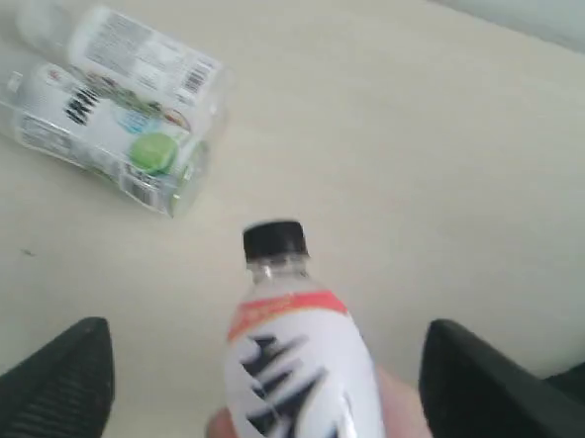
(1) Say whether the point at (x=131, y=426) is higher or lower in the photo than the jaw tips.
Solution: lower
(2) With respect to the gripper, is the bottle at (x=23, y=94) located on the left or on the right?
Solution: left
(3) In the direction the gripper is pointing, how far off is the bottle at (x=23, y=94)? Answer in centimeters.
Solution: 32.0 cm
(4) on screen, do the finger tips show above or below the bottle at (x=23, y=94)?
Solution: below
